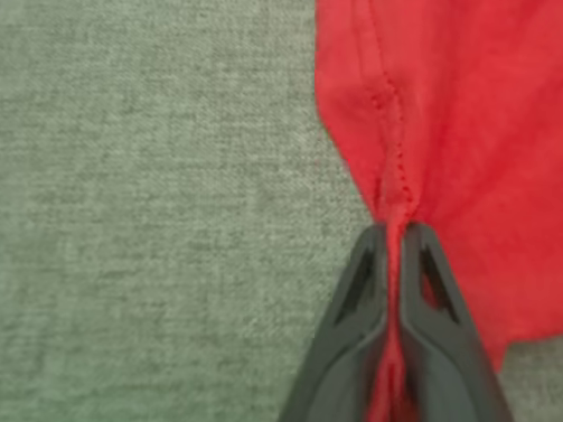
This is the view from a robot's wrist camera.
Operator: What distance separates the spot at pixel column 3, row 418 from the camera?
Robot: 0.089 meters.
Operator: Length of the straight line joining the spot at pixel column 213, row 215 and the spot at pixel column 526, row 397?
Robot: 0.066 meters.
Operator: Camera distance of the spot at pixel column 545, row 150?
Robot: 0.114 meters.
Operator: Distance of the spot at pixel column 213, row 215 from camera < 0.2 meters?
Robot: Yep.
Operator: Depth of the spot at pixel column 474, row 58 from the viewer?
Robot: 0.129 meters.
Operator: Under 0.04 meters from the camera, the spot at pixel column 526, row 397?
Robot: Nope.
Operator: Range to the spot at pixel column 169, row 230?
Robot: 0.105 meters.
